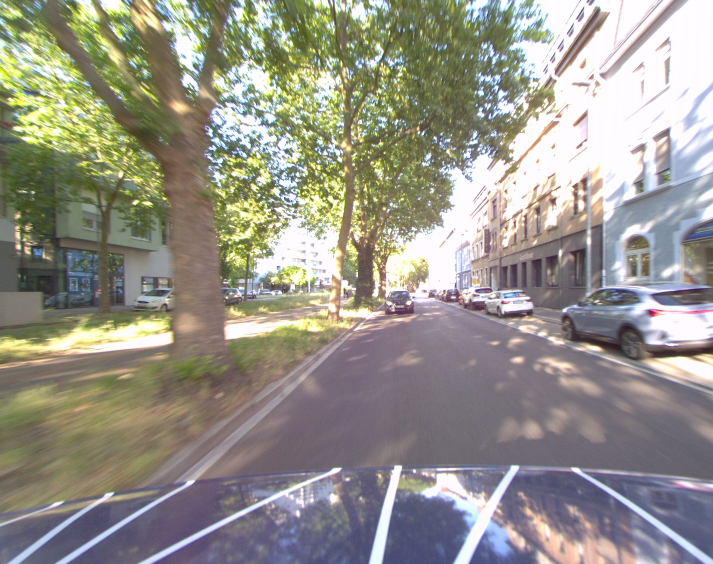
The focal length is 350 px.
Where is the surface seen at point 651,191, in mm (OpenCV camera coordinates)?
(11238, -3433, 11850)

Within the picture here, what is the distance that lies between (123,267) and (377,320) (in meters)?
20.7

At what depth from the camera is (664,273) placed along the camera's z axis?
11048 millimetres

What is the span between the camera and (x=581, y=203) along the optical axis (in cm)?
1672

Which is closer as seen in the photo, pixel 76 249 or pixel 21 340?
pixel 21 340

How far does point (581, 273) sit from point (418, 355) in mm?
14616

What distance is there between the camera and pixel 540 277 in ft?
77.2

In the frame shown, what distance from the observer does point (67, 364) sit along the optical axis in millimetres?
7333

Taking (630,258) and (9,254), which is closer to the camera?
(630,258)

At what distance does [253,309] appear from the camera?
1979 centimetres

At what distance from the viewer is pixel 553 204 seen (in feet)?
67.9

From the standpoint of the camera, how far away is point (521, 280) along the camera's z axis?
2582 cm

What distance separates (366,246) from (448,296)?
16508 millimetres

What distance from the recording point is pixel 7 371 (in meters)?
6.74

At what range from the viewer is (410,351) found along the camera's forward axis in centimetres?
893

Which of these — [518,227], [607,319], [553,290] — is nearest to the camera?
[607,319]

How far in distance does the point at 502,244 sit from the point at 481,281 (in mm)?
9940

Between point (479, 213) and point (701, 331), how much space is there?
3806 cm

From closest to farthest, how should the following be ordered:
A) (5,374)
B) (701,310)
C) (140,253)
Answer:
(701,310)
(5,374)
(140,253)

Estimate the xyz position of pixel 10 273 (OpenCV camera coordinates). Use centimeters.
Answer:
(-1781, -36, 2062)

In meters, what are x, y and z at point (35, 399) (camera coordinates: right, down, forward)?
(-4.19, 1.57, 5.12)

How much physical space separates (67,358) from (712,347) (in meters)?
12.7

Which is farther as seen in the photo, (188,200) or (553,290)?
(553,290)
